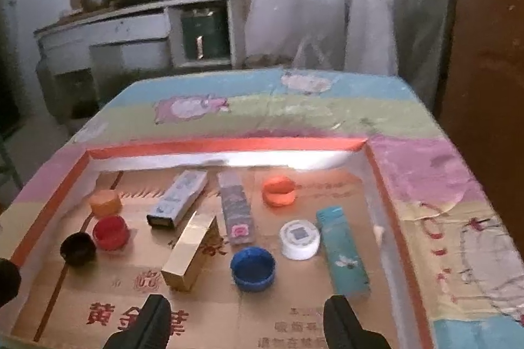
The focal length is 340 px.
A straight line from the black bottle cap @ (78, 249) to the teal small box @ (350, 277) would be 8 inches long.
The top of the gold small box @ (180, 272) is 1 inch above the table.
